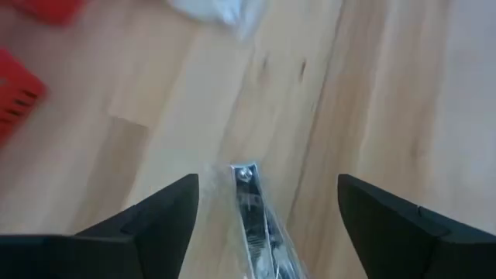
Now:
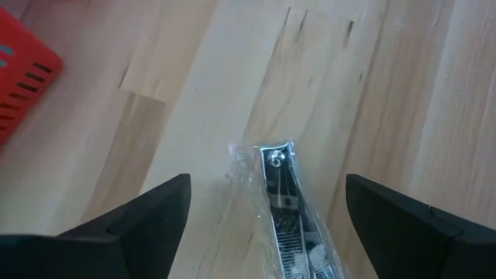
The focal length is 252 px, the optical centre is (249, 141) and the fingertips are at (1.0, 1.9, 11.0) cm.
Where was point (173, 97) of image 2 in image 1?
[154, 122]
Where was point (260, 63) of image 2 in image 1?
[230, 94]
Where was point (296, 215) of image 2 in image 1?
[262, 220]
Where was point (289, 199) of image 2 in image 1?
[256, 207]
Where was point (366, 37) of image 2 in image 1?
[316, 74]
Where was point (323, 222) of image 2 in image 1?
[284, 226]
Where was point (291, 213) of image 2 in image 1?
[257, 219]
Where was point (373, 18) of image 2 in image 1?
[322, 59]
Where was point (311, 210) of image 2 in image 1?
[274, 216]
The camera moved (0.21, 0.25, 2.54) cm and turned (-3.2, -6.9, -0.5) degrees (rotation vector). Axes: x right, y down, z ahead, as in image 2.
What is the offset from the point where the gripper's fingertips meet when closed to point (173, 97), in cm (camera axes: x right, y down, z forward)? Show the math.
In image 1: (154, 122)
Lens distortion: small
Corrected for the turn = (154, 122) rotated by (3.2, 6.9, 0.5) degrees = (187, 108)
Parallax in x = 187 - 173 = 14 px
Pixels from centre = 187 - 249 = -62 px
Depth = (focal length * move right - pixels from centre * move ahead) / parallax = (252 * 0.21 - (-62) * 2.54) / 14 = (52.92 - (-157.48)) / 14 = 210.4 / 14 = 15.0 cm
Right of the camera = (x - centre x) * depth / focal length = (173 - 249) * 15.0 / 252 = -4.5 cm
Down from the camera = (y - centre y) * depth / focal length = (97 - 141) * 15.0 / 252 = -2.6 cm
From the fingertips = (right, down, depth) - fingertips = (-4.5, -2.6, 15.0) - (1.0, 1.9, 11.0) = (-5.5, -4.5, 4.0) cm
Between the fingers? no
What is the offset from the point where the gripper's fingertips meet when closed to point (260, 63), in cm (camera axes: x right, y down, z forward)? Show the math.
In image 1: (230, 94)
Lens distortion: small
Corrected for the turn = (230, 94) rotated by (3.2, 6.9, 0.5) degrees = (261, 79)
Parallax in y = 79 - 63 = 16 px
Pixels from centre = 79 - 141 = -62 px
Depth = (focal length * move down - pixels from centre * move ahead) / parallax = (252 * 0.25 - (-62) * 2.54) / 16 = (63 - (-157.48)) / 16 = 220.48 / 16 = 13.8 cm
Right of the camera = (x - centre x) * depth / focal length = (260 - 249) * 13.8 / 252 = 0.6 cm
Down from the camera = (y - centre y) * depth / focal length = (63 - 141) * 13.8 / 252 = -4.3 cm
From the fingertips = (right, down, depth) - fingertips = (0.6, -4.3, 13.8) - (1.0, 1.9, 11.0) = (-0.4, -6.2, 2.8) cm
Between the fingers? no
